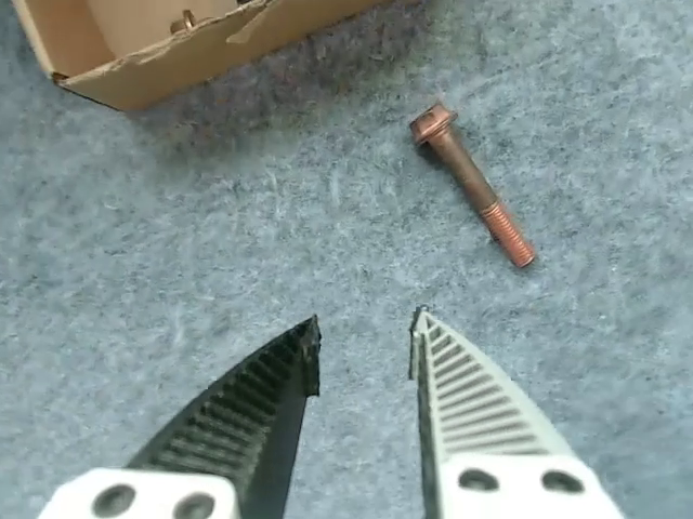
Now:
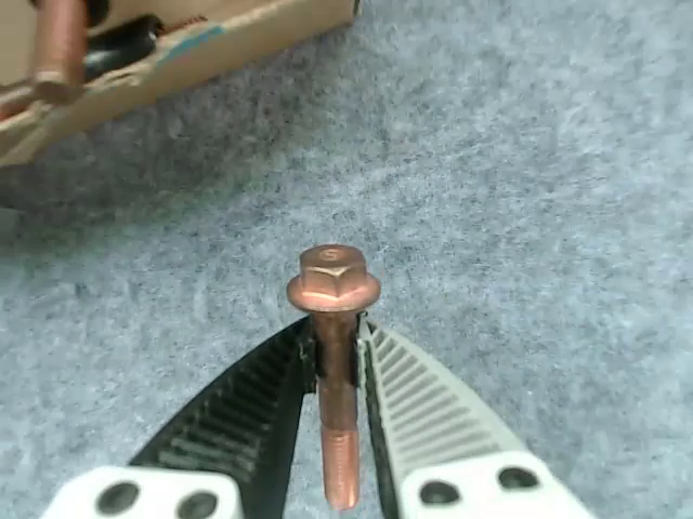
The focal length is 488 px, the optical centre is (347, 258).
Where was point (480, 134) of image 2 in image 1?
[556, 47]
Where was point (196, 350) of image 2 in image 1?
[326, 237]
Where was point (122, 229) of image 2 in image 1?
[274, 134]
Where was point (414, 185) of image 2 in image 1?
[506, 90]
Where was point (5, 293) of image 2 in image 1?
[177, 191]
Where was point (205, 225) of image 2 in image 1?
[339, 128]
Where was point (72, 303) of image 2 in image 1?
[228, 199]
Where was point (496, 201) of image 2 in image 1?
[572, 99]
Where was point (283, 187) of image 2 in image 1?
[401, 96]
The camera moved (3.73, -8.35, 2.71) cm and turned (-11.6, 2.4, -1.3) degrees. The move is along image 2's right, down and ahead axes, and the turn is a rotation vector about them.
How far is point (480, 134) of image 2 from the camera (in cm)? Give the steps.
Match in image 1: (556, 47)
Lens distortion: small
With the camera's turn undone = (556, 47) rotated by (11.6, -2.4, 1.3) degrees = (561, -73)
Parallax in y = -73 - 134 = -207 px
Pixels from centre = -73 - 258 = -331 px
Depth = (focal length · move down - pixels from centre · move ahead) / parallax = (488 · (-8.35) - (-331) · 2.71) / (-207) = (-4074.8 - (-897.01)) / (-207) = -3177.79 / (-207) = 15.4 cm
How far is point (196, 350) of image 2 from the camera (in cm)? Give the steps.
Match in image 1: (326, 237)
Lens distortion: small
With the camera's turn undone = (326, 237) rotated by (11.6, -2.4, 1.3) degrees = (306, 135)
Parallax in y = 135 - 350 = -215 px
Pixels from centre = 135 - 258 = -123 px
Depth = (focal length · move down - pixels from centre · move ahead) / parallax = (488 · (-8.35) - (-123) · 2.71) / (-215) = (-4074.8 - (-333.33)) / (-215) = -3741.47 / (-215) = 17.4 cm
